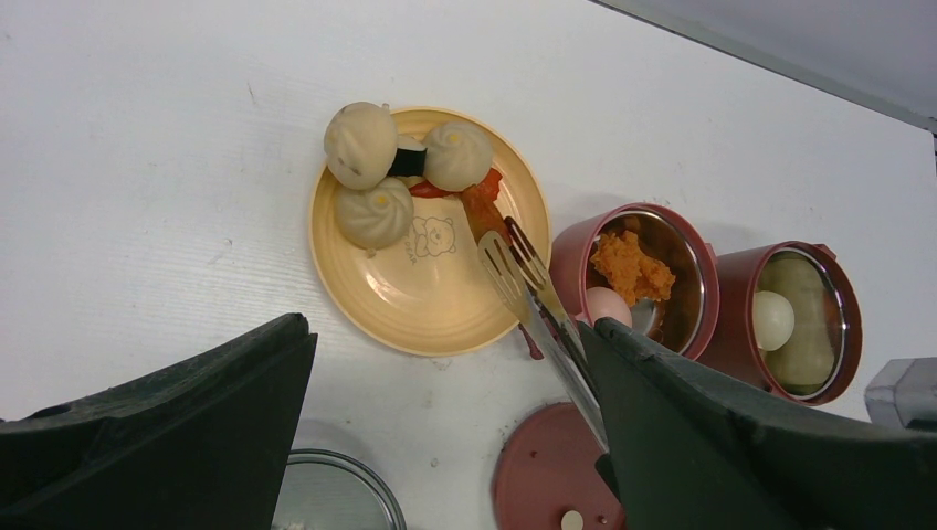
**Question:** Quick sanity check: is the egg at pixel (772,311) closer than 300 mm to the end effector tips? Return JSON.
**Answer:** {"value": false}

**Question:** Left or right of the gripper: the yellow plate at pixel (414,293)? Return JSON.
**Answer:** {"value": "left"}

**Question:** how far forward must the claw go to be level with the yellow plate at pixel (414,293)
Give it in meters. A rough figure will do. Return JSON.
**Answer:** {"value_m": 0.15}

